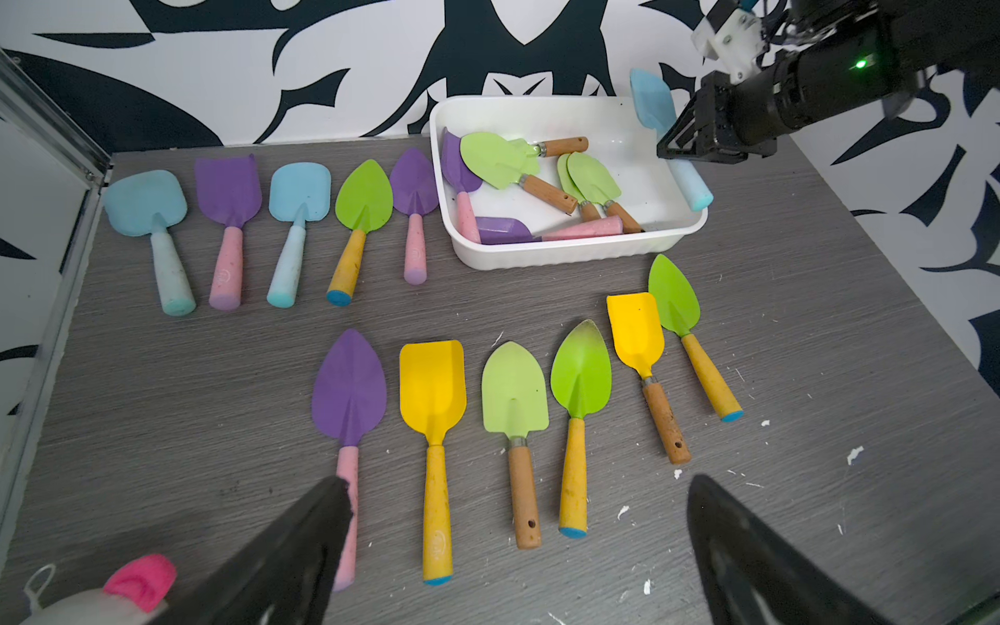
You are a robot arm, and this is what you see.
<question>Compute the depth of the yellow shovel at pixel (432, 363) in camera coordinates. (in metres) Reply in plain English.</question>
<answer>0.372m from the camera.</answer>
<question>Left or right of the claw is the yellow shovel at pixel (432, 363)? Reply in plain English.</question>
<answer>The answer is left.</answer>
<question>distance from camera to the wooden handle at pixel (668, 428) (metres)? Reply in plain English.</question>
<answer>Depth: 0.374m.</answer>
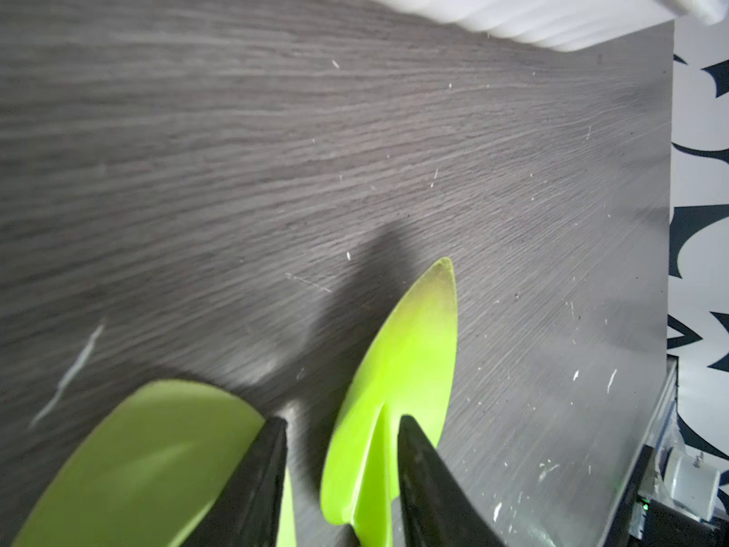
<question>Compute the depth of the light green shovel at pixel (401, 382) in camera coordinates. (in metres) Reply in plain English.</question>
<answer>0.111m from the camera.</answer>
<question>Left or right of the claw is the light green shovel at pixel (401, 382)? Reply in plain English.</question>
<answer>The answer is right.</answer>
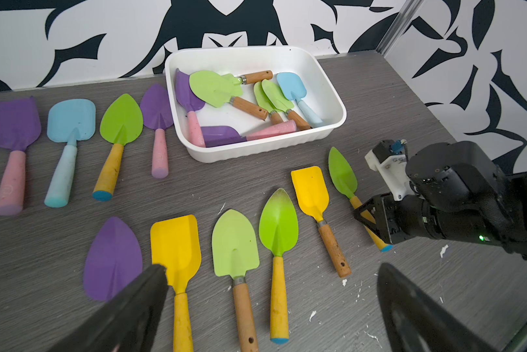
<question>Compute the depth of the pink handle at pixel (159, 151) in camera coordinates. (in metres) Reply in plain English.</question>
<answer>0.388m from the camera.</answer>
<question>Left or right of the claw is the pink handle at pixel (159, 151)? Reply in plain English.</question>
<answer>The answer is left.</answer>
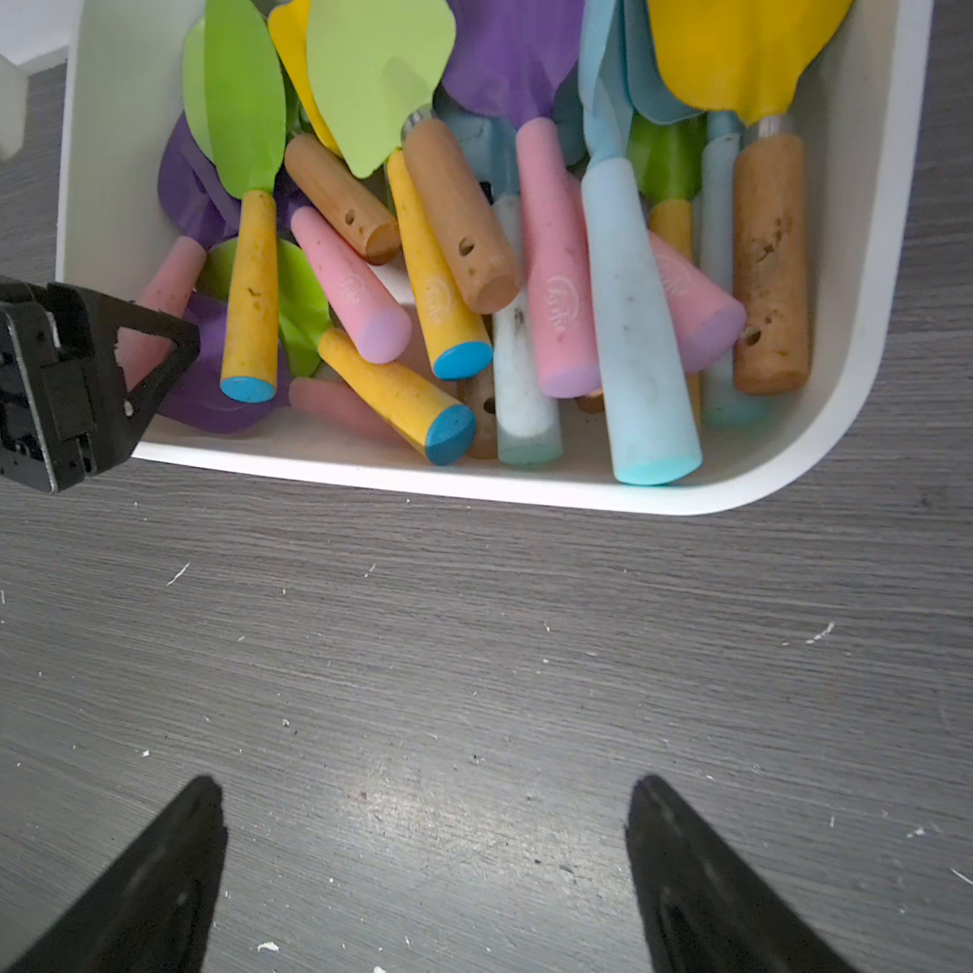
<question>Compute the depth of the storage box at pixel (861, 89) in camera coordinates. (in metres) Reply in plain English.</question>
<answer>0.160m from the camera.</answer>
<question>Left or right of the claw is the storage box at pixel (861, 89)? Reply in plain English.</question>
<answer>The answer is right.</answer>
